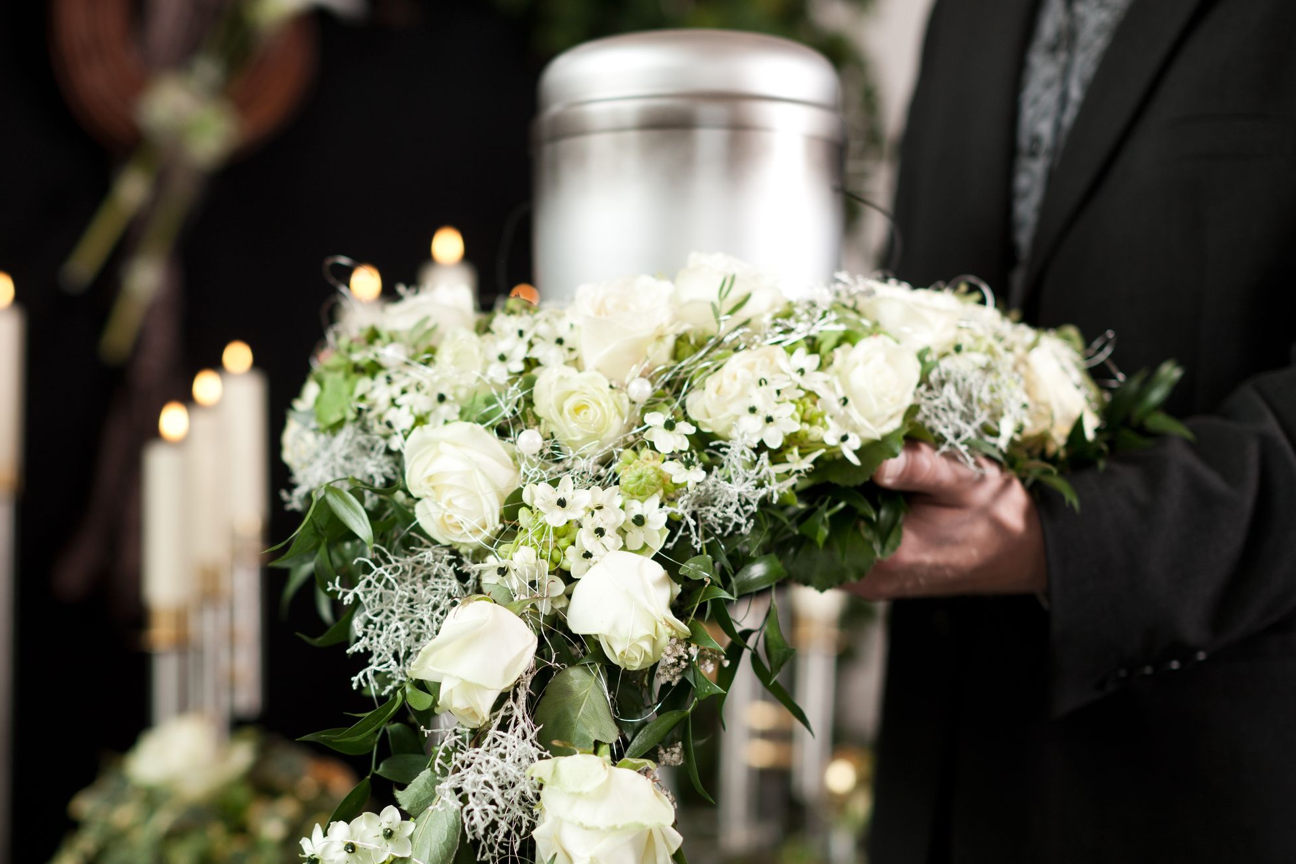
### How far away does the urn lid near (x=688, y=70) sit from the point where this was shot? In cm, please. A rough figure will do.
116 cm

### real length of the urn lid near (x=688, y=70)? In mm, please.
169 mm

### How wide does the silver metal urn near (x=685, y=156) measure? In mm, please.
179 mm

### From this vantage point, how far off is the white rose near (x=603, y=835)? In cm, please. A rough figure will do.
91 cm

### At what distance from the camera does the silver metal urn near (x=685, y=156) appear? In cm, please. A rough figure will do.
116 cm

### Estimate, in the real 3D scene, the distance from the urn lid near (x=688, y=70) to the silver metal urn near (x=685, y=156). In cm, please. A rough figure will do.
5 cm

